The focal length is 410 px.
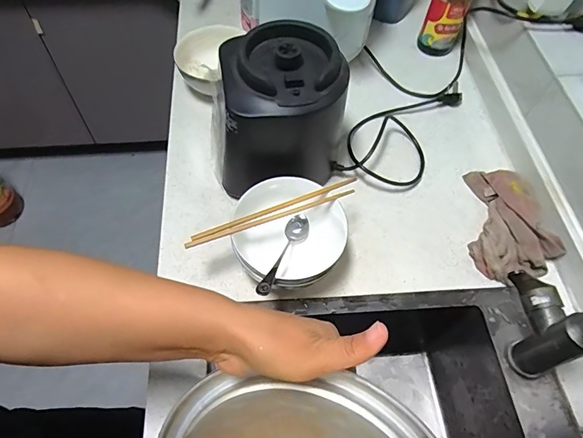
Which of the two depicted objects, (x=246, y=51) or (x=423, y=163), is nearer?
(x=246, y=51)

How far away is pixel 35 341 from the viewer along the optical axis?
276 mm

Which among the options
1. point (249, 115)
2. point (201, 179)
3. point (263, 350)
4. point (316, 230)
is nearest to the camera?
point (263, 350)

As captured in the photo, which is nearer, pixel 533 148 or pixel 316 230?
pixel 316 230

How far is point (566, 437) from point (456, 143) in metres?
0.449

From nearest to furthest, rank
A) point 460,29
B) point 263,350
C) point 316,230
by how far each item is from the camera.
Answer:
point 263,350
point 316,230
point 460,29

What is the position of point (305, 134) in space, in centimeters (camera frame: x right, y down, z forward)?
(1.8, -11.2, 55.3)

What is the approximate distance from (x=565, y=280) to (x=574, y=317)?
0.615ft

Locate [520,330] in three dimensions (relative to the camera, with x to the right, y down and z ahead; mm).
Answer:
(306, 149, 571)

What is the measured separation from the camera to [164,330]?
28.0 cm

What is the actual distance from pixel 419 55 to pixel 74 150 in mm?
1353

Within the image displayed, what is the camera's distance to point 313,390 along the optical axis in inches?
12.31

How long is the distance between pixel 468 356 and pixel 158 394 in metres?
0.457

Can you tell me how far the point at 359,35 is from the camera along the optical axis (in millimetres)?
749

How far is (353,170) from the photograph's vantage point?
0.672 metres

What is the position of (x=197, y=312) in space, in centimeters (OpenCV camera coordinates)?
(-6.5, 6.5, 28.2)

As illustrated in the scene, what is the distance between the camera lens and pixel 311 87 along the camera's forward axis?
50.7cm

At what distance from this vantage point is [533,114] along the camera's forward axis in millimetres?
695

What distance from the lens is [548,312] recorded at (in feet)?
1.619

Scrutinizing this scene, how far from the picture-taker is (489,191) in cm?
66.1

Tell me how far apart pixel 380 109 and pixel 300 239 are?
1.082 feet

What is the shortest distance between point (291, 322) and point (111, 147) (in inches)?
59.48

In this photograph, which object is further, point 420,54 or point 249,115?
point 420,54
